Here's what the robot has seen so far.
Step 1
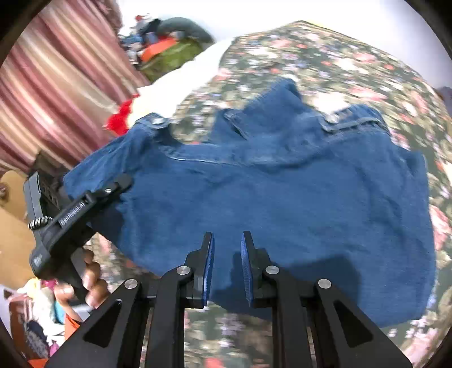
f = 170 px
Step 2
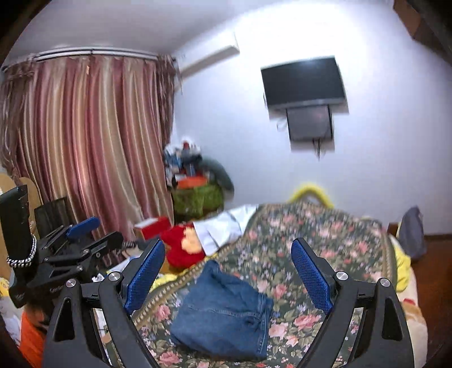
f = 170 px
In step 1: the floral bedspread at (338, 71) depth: 0.285m
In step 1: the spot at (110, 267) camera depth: 0.298m
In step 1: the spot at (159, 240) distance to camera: 0.157m
